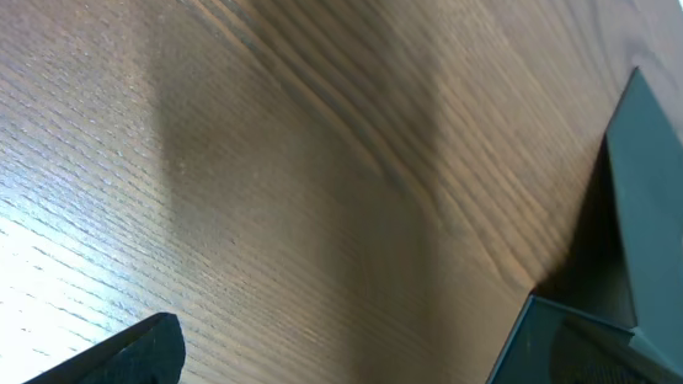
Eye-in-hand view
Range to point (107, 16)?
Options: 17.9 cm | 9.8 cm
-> 17.9 cm
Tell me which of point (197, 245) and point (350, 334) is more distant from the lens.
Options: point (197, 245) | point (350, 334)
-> point (350, 334)
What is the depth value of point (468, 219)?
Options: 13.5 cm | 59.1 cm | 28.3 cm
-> 28.3 cm
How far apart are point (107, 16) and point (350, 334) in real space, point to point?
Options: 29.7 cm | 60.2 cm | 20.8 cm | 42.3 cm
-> 20.8 cm
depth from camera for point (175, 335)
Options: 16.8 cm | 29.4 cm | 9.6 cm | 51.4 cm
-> 9.6 cm
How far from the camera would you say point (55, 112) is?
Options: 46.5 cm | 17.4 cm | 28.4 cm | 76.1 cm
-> 17.4 cm
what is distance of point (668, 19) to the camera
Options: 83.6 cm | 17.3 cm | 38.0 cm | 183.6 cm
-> 38.0 cm
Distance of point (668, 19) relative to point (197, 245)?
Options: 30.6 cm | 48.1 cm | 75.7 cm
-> 48.1 cm
